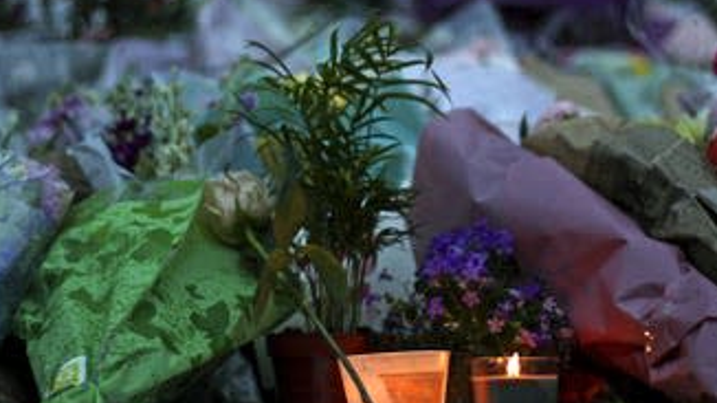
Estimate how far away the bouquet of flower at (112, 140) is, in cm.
269.7
